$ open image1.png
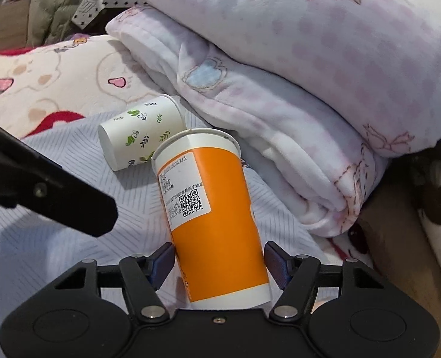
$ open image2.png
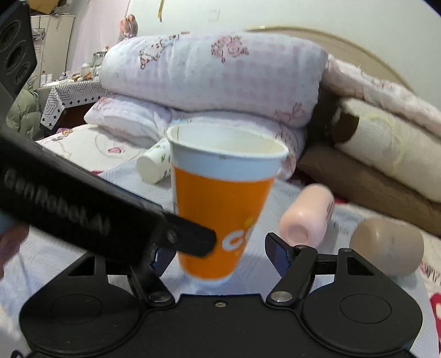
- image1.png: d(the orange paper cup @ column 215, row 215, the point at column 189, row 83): 242 millimetres
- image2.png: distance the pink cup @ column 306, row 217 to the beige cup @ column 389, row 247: 114 millimetres
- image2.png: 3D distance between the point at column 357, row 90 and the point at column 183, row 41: 431 millimetres
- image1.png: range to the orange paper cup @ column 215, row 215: 131 millimetres
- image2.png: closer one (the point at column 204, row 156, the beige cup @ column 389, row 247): The point at column 204, row 156
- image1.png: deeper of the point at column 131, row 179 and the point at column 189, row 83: The point at column 189, row 83
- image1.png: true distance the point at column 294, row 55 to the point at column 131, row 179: 217 millimetres
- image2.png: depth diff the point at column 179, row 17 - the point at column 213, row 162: 821 millimetres
